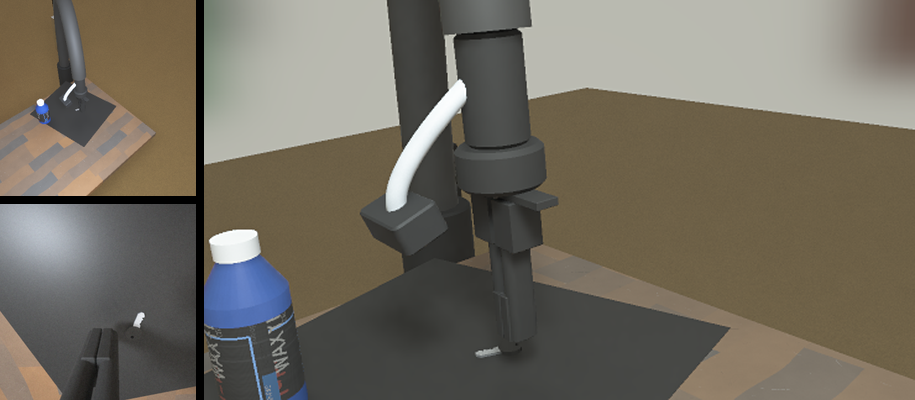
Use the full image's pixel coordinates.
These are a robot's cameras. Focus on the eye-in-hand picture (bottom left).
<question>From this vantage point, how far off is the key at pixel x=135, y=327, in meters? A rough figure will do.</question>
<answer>That's 0.13 meters.</answer>
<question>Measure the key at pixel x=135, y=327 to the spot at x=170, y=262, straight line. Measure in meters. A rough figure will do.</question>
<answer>The distance is about 0.08 meters.</answer>
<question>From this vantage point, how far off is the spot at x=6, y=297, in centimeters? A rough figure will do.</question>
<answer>I'd say 15 centimeters.</answer>
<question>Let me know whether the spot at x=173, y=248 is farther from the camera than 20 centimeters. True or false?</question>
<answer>false</answer>
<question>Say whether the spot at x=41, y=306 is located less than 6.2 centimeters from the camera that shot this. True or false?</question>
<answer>false</answer>
